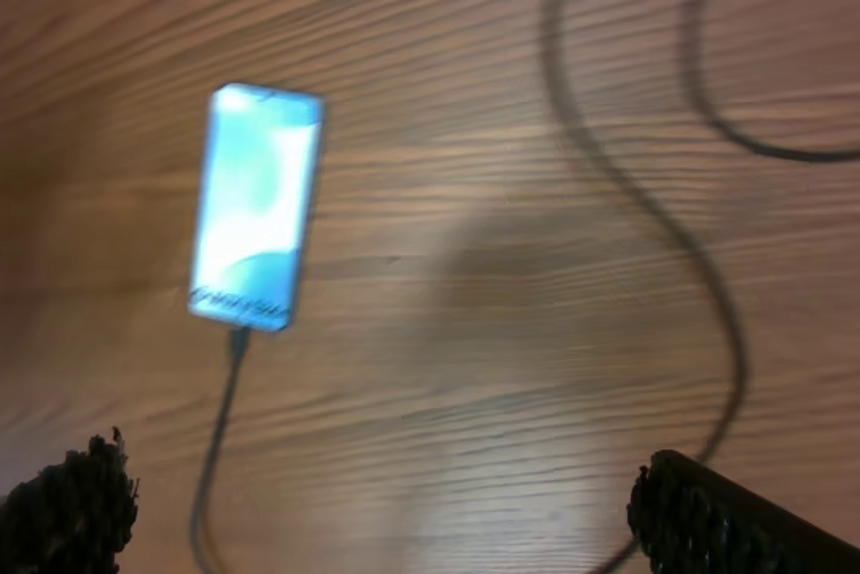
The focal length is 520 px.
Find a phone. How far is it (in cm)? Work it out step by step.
Pixel: (265, 120)
Endpoints: (242, 326), (269, 88)
Apparent size = √((269 - 242)² + (326 - 88)²) = 240 px
Physical size ≈ 16.0 cm
Depth = focal length · physical size / apparent size = 520 · 16.0 / 240 = 34.7 cm
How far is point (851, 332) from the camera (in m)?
0.302
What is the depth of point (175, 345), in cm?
38.0
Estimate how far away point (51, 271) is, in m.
0.390
